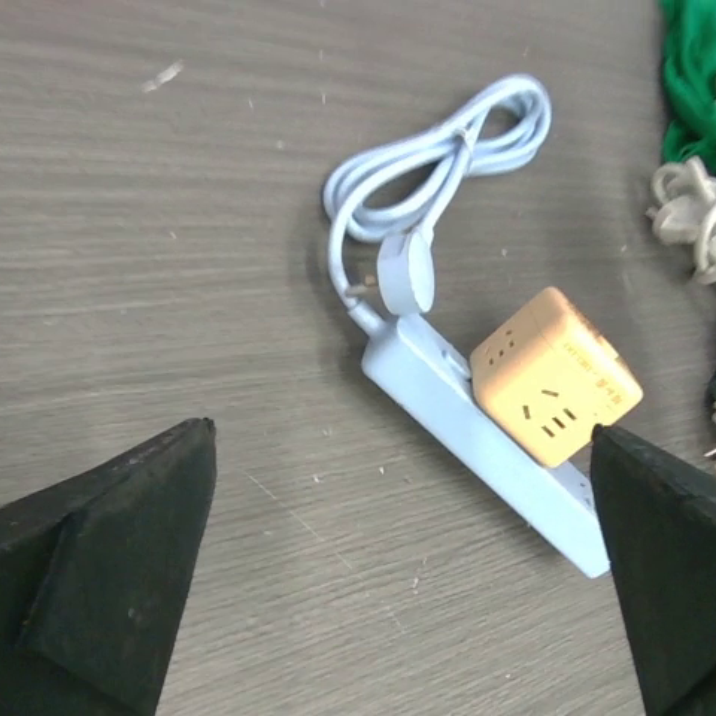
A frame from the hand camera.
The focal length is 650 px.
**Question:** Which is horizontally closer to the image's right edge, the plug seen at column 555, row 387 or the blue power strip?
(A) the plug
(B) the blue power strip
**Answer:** A

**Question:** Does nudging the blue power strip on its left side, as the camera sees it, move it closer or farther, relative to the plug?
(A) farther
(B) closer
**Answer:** B

